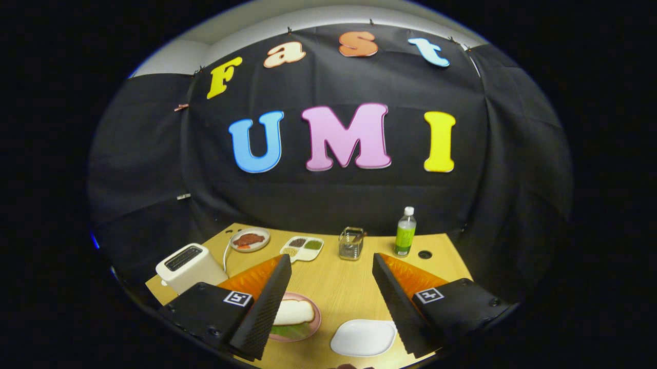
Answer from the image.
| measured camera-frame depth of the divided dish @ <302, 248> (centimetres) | 64.7 |
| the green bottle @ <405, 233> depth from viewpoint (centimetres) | 51.0 |
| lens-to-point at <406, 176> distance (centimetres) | 69.6 |
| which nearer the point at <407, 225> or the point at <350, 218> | point at <407, 225> |
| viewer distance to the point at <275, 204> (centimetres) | 84.6 |
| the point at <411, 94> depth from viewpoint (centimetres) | 57.5 |
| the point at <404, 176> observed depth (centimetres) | 69.7 |
